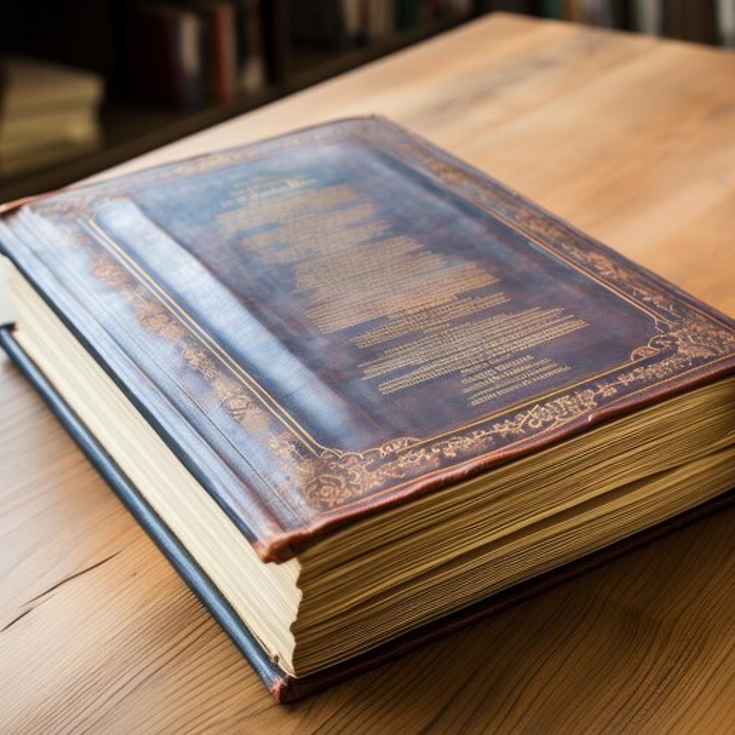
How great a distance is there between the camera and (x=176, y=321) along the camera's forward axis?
70 cm

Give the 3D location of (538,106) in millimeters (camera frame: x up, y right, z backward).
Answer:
(278, 182, -1259)

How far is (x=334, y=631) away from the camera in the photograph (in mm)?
568

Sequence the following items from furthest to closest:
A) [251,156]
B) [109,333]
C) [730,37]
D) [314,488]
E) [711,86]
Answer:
[730,37] → [711,86] → [251,156] → [109,333] → [314,488]

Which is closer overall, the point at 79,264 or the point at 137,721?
the point at 137,721

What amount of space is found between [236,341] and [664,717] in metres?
0.31

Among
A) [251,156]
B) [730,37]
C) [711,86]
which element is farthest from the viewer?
[730,37]

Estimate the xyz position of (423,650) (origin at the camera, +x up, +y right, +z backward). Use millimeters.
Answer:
(-146, 29, -606)

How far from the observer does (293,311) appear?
0.72m

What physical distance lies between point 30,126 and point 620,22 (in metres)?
1.44

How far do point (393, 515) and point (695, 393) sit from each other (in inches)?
7.6

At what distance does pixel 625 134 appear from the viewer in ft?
3.90

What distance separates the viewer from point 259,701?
22.8 inches

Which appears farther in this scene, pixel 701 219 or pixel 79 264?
pixel 701 219

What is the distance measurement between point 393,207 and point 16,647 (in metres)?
0.41

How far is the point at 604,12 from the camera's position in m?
2.89

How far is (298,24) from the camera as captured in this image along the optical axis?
3004mm

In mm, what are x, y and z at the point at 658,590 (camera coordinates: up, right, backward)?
(-122, 159, -642)

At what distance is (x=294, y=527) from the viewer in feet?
1.74

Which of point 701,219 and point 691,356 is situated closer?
point 691,356

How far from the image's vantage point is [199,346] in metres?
0.68

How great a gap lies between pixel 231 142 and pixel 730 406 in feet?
2.14

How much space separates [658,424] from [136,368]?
29 centimetres
